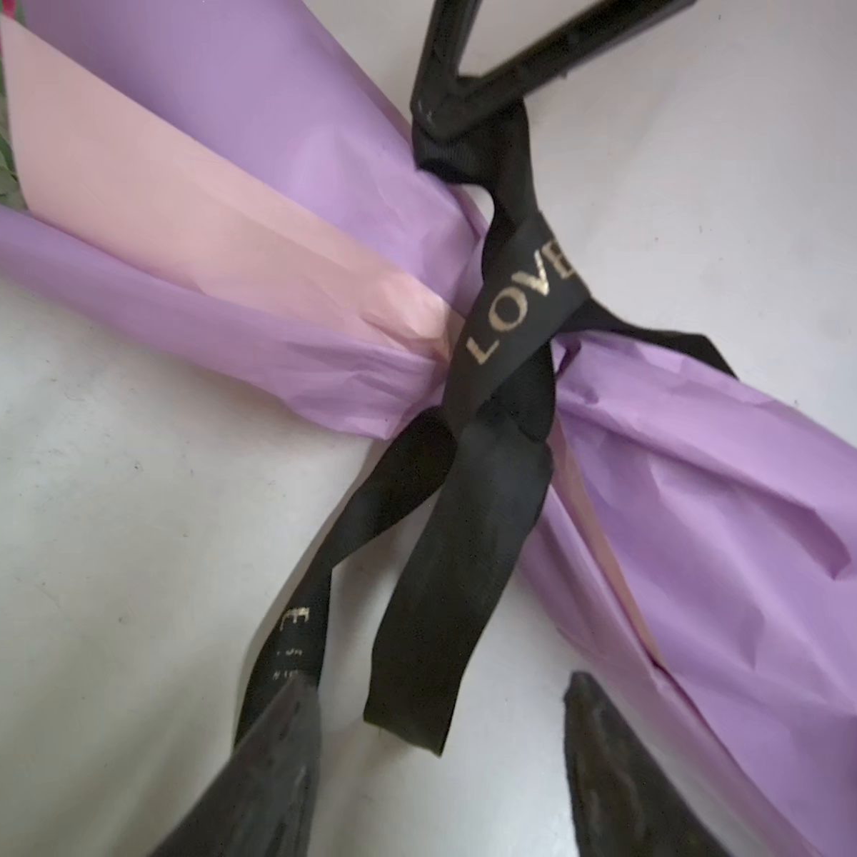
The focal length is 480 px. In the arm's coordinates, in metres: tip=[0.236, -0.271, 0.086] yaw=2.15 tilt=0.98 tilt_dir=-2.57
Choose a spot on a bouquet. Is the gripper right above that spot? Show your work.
Bouquet: at (849, 655)
Where the gripper would land: (437, 709)
Gap right in the image ≈ 0.103 m
Gap up in the image ≈ 0.009 m
Image right, in the arm's axes = (cos(yaw), sin(yaw)) = (cos(2.15), sin(2.15)) = (-0.547, 0.837)
Image up, in the arm's axes = (-sin(yaw), cos(yaw)) = (-0.837, -0.547)
Move = gap right × image right + gap up × image up = 0.103 × (-0.547, 0.837) + 0.009 × (-0.837, -0.547) = (-0.064, 0.081) m
New position = tip + move = (0.236, -0.271) + (-0.064, 0.081) = (0.172, -0.190) m
Length of the move = √((-0.064)² + 0.081²) = 0.103 m
Lined up (within 0.02 m)? 0.103 ≥ 0.02, so no
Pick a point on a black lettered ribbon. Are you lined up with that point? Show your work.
Black lettered ribbon: at (473, 450)
Where the gripper would land: (437, 709)
Gap right in the image ≈ 0.008 m
Gap up in the image ≈ 0.053 m
Image right, in the arm's axes = (cos(yaw), sin(yaw)) = (cos(2.15), sin(2.15)) = (-0.547, 0.837)
Image up, in the arm's axes = (-sin(yaw), cos(yaw)) = (-0.837, -0.547)
Move = gap right × image right + gap up × image up = 0.008 × (-0.547, 0.837) + 0.053 × (-0.837, -0.547) = (-0.049, -0.022) m
New position = tip + move = (0.236, -0.271) + (-0.049, -0.022) = (0.187, -0.293) m
Length of the move = √((-0.049)² + (-0.022)²) = 0.054 m
Lined up (within 0.02 m)? 0.054 ≥ 0.02, so no
